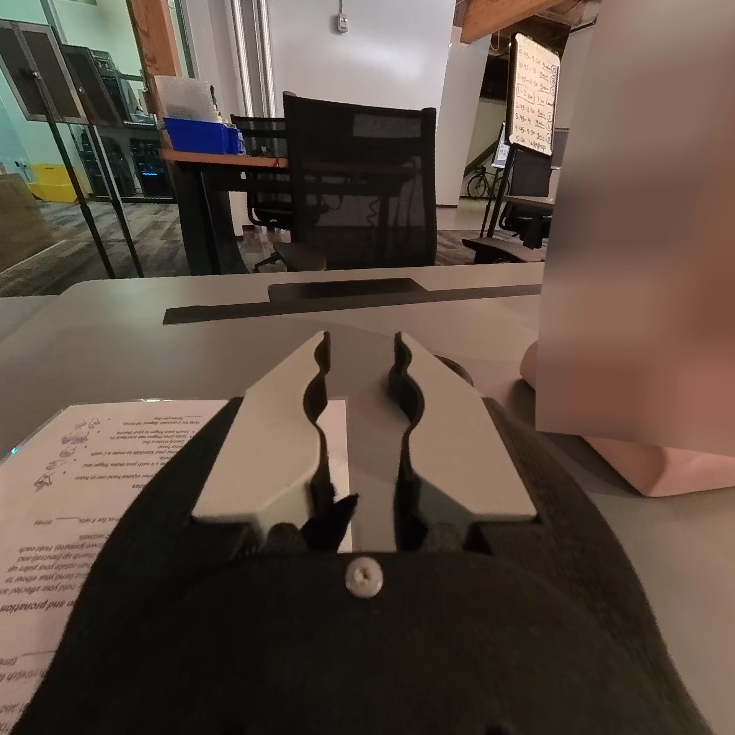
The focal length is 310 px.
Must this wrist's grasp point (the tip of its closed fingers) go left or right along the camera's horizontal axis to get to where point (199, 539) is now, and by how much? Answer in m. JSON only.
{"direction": "left", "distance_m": 0.032}

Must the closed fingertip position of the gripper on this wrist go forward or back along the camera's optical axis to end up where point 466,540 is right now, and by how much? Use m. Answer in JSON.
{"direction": "back", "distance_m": 0.087}

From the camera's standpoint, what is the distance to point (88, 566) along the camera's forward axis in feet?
0.506

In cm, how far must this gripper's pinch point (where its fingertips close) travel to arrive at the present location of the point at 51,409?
26.9

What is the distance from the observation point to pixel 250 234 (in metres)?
3.892

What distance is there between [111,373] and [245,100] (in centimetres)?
425.3

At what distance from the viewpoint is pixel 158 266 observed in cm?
265.2

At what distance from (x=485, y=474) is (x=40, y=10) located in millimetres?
5501

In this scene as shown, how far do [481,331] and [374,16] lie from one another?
484.4 centimetres

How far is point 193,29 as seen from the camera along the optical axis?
2.621 meters

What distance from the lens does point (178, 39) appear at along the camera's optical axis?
271.9 centimetres

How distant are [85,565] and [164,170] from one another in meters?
6.550

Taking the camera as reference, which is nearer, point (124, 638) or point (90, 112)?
point (124, 638)

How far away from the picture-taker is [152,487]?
6.8cm

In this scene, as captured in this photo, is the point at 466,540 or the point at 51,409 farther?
the point at 51,409

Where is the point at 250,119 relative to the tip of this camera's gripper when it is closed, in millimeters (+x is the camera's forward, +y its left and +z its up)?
(1816, 749, 1567)

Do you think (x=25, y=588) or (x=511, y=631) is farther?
(x=25, y=588)

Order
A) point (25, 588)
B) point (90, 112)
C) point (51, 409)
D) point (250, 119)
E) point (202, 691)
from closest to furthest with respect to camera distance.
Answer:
point (202, 691)
point (25, 588)
point (51, 409)
point (90, 112)
point (250, 119)

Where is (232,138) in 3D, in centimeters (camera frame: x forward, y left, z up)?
(145.1, 63.7, 107.6)

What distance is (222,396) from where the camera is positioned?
0.266 meters

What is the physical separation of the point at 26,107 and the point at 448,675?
2266mm

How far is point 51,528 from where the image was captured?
0.550ft

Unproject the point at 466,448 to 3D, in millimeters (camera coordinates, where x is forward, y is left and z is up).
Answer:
(78, -25, -21)

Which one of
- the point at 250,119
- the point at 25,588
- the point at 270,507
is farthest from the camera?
the point at 250,119

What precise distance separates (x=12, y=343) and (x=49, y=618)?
12.53 inches

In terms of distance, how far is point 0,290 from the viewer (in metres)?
2.048

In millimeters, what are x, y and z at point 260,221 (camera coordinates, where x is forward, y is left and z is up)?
(2423, 841, 1144)
